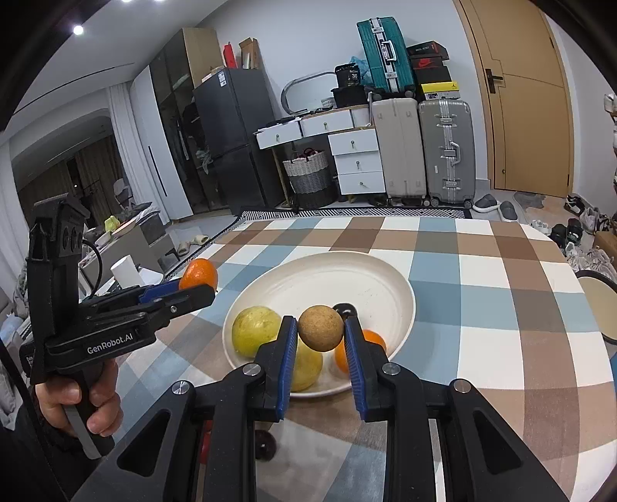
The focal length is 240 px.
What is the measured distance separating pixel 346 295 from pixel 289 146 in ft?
6.692

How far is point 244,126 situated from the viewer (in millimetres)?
1592

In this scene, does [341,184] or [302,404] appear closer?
[302,404]

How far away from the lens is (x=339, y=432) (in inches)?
5.63

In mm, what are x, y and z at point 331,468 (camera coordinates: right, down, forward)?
(7, 139, 119)

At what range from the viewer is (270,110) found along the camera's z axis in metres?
1.795

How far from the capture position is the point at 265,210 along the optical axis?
198.8 cm

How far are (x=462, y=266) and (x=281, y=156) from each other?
1937 millimetres

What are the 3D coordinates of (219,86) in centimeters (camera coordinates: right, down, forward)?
(-83.0, -148.4, 138.5)

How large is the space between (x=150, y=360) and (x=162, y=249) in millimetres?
1573

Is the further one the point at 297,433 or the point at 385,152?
the point at 385,152

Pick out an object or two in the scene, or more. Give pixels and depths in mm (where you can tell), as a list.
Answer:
- small round brown fruit [321, 328]: 112 mm
- dark fruit [265, 443]: 127 mm
- round stool [597, 304]

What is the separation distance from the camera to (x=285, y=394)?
0.072m

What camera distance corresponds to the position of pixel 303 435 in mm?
146

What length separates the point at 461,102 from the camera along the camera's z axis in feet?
3.119

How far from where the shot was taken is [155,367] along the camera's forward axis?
228 millimetres

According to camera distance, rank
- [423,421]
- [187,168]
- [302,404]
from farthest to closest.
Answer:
1. [187,168]
2. [302,404]
3. [423,421]

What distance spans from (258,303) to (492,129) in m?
2.054
